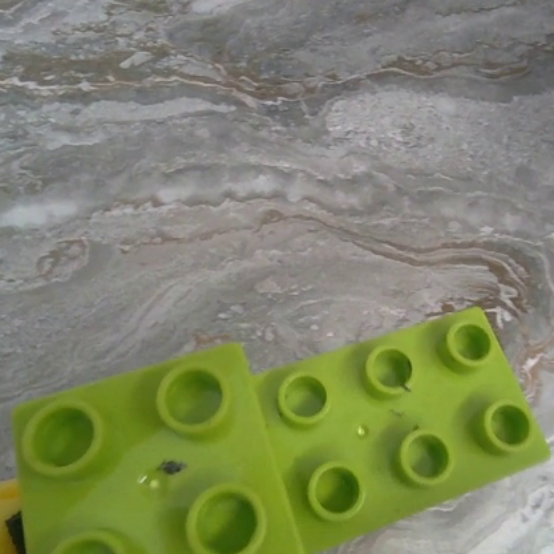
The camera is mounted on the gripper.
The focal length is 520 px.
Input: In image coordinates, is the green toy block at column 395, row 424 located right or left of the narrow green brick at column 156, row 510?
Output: Right
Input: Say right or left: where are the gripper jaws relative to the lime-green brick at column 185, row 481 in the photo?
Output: Right
